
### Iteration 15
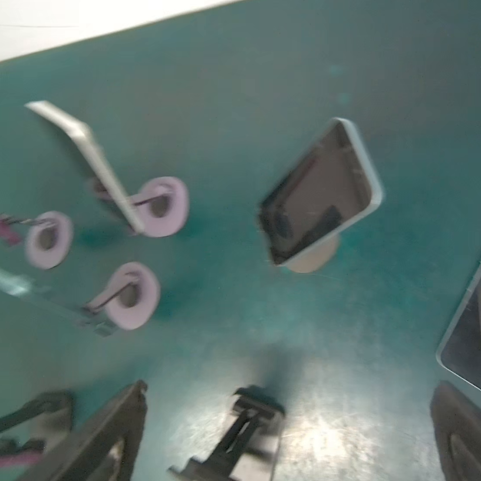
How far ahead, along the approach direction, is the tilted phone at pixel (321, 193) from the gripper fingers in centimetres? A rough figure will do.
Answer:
Looks like 18 cm.

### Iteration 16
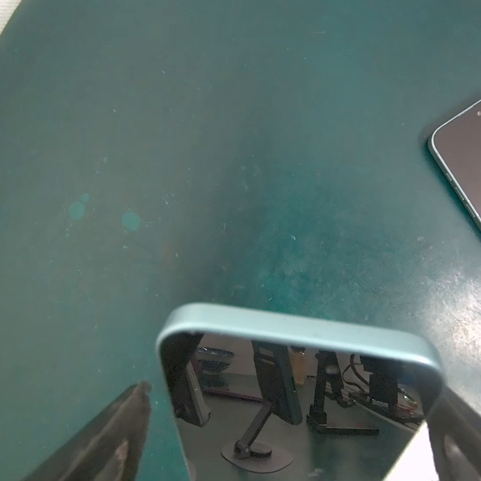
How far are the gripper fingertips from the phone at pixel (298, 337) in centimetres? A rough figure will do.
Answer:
4 cm from the fingertips.

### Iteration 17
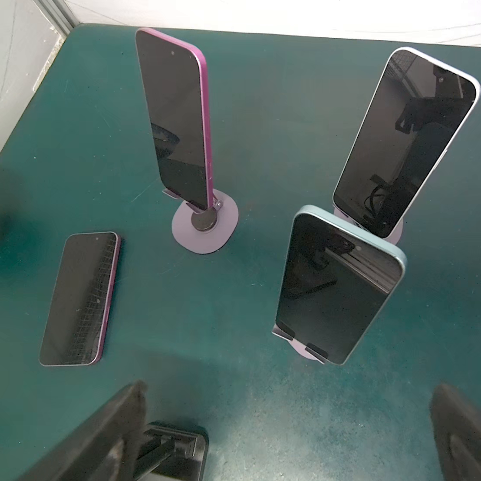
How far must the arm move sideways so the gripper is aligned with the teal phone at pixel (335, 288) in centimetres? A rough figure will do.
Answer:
Roughly 3 cm to the right for the teal phone at pixel (335, 288).
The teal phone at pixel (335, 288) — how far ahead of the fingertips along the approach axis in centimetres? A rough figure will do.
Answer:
Roughly 10 cm.

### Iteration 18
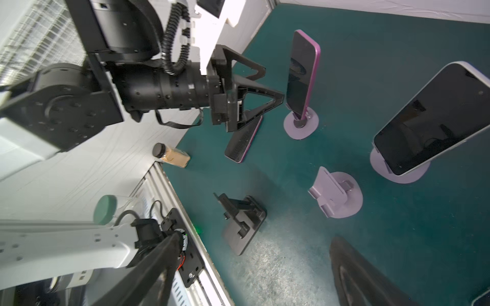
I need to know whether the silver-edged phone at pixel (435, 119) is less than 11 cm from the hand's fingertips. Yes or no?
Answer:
no

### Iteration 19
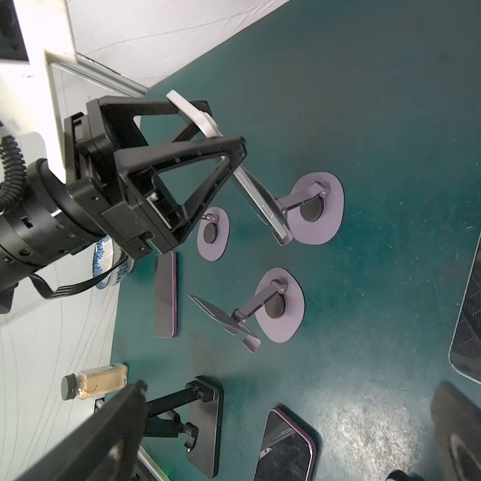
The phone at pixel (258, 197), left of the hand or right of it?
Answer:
Going by the photo, left.
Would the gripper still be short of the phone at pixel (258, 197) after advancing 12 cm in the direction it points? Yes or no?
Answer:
yes
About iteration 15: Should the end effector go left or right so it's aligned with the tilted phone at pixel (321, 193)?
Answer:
right
